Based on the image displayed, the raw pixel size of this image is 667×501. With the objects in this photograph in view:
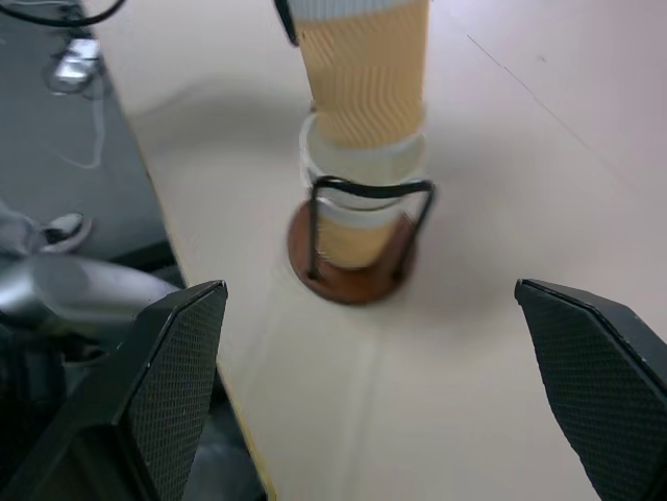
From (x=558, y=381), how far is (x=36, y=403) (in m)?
0.409

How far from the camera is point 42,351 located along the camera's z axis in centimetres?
37.9

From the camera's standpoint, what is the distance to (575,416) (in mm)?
79

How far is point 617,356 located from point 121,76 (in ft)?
1.553

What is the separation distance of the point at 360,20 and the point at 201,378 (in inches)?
5.31

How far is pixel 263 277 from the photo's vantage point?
315 millimetres

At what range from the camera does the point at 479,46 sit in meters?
0.487

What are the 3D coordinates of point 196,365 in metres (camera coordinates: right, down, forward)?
(-0.026, 0.023, 0.082)

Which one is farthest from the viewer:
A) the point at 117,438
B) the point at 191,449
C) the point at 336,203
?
the point at 336,203

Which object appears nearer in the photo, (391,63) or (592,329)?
(592,329)

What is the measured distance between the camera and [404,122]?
0.195 m

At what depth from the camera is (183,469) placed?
7.3 centimetres

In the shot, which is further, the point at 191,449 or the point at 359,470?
the point at 359,470

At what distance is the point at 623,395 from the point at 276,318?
0.250m

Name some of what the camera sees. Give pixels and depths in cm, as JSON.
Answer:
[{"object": "cups", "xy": [362, 179], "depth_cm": 21.2}]

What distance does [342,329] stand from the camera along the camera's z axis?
29.7 centimetres

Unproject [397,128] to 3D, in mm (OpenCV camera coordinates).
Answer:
(33, -59, 196)

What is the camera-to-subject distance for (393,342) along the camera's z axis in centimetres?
29.4
